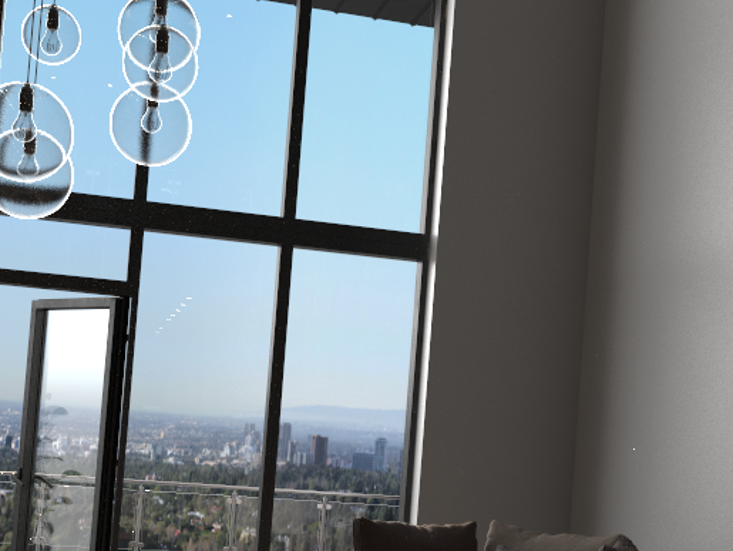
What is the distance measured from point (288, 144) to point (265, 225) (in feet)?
1.66

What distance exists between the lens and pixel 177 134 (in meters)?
3.70

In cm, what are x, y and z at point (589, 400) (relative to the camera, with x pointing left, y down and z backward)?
(-132, 74, -729)

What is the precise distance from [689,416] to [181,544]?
297 cm

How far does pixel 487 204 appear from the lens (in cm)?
746

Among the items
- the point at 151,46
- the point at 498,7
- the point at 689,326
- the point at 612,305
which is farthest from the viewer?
the point at 498,7

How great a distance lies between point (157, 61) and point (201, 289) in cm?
421

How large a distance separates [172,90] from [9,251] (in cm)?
418

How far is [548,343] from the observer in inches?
293

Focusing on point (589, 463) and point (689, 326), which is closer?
point (689, 326)

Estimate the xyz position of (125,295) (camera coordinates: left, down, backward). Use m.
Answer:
(1.36, 0.12, -7.10)

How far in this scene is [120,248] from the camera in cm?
720

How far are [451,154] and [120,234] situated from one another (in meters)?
1.98

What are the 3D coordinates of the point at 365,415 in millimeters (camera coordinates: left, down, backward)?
(8, 837, -7418)

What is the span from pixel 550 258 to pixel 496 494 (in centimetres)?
146

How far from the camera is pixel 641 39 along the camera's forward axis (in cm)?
719

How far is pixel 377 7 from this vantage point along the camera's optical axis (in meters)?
7.72

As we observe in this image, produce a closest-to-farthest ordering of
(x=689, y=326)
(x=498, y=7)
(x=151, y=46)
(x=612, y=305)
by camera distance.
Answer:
(x=151, y=46)
(x=689, y=326)
(x=612, y=305)
(x=498, y=7)

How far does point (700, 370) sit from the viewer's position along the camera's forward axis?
602cm

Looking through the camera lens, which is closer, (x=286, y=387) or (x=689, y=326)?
(x=689, y=326)

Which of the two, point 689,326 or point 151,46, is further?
point 689,326

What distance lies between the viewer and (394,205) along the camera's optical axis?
300 inches

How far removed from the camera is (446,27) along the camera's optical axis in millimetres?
7676
